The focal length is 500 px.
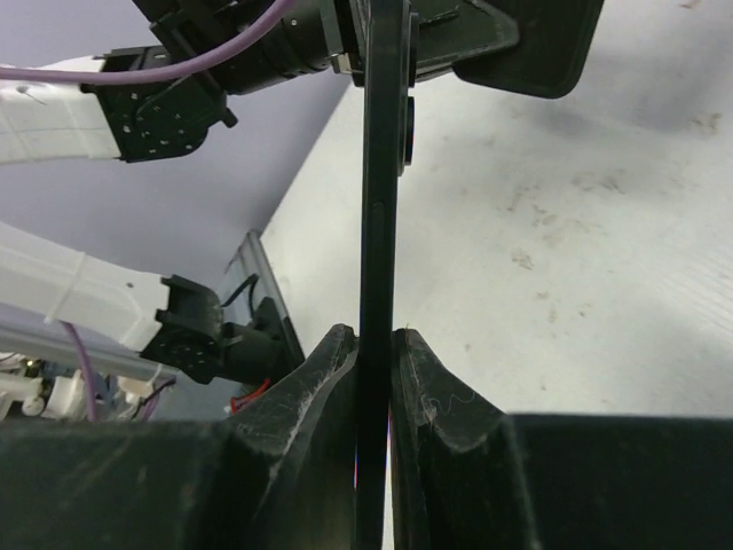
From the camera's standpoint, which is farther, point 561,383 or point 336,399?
point 561,383

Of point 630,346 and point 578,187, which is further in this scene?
point 578,187

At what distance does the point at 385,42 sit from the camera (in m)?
0.102

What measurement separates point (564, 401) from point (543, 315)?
57 millimetres

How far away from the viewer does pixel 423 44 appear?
0.274 metres

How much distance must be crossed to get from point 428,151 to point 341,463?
43.3cm

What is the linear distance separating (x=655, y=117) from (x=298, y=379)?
303 mm

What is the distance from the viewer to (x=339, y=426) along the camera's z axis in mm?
92

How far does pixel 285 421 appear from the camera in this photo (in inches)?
3.04

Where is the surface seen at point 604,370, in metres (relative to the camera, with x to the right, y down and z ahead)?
(0.133, 0.053, 0.272)

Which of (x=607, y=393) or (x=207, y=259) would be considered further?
(x=207, y=259)

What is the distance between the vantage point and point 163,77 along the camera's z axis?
31.5 cm

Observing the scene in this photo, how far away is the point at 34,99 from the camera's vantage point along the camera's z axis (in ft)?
1.067

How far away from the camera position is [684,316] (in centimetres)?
24.8

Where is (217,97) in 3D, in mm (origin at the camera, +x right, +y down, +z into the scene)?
(-100, -119, 337)

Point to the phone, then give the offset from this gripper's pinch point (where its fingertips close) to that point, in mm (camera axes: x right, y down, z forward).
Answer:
[383,172], offset (2, -40, -40)

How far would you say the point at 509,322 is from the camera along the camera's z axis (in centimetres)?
33.8

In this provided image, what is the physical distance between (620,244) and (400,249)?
217mm
